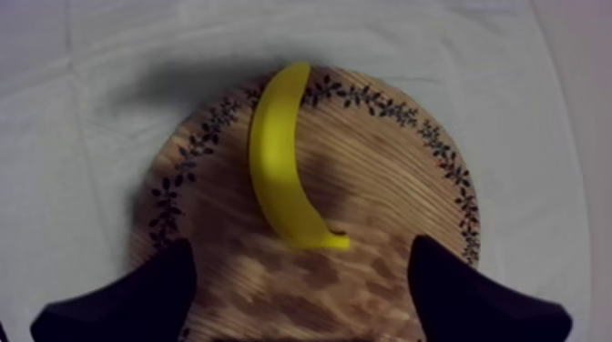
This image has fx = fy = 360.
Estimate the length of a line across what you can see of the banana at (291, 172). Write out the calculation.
Real size ~ 12.4 cm
Endpoints: (271, 80), (309, 248)
Size in pixels = sqrt((309 - 271)**2 + (248 - 80)**2) = 172 px
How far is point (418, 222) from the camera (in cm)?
30.0
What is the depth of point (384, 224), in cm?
29.2
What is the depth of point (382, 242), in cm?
29.0
